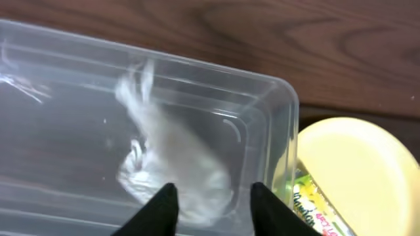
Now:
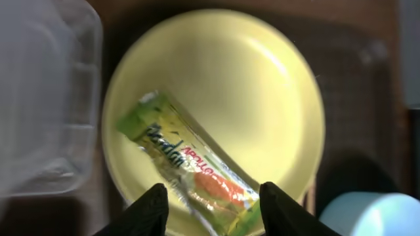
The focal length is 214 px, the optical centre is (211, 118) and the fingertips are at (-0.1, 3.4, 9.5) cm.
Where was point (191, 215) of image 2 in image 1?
out of view
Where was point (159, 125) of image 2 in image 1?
[300, 194]
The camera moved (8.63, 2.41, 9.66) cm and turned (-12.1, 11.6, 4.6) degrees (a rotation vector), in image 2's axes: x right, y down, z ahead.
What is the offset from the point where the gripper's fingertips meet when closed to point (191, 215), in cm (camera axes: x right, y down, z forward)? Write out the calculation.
Match in image 1: out of view, so can't triangulate
Depth ≈ 17.0 cm
Right of the camera = (x − centre x) × depth / focal length = (191 − 211) × 17.0 / 214 = -1.6 cm
Down from the camera = (y − centre y) × depth / focal length = (215 − 118) × 17.0 / 214 = 7.7 cm
From the fingertips = (right, down, depth) − fingertips = (-1.6, 7.7, 17.0) − (-0.1, 3.4, 9.5) = (-1.5, 4.3, 7.5) cm
Between the fingers? no
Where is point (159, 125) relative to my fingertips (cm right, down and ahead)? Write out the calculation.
Match in image 1: (300, 194)
Lens distortion: small
With the camera's turn undone = (300, 194) rotated by (12.1, -11.6, -4.6) degrees = (253, 138)
Shift in x = 253 − 159 = 94 px
Pixels from centre = 253 − 211 = 42 px
Depth = (focal length × move right − pixels from centre × move ahead) / shift = (214 × 8.63 − 42 × 9.66) / 94 = (1846.82 − 405.72) / 94 = 1441.1 / 94 = 15.3 cm
Right of the camera = (x − centre x) × depth / focal length = (159 − 211) × 15.3 / 214 = -3.7 cm
Down from the camera = (y − centre y) × depth / focal length = (125 − 118) × 15.3 / 214 = 0.5 cm
From the fingertips = (right, down, depth) − fingertips = (-3.7, 0.5, 15.3) − (-0.1, 3.4, 9.5) = (-3.6, -2.9, 5.8) cm
Between the fingers? no
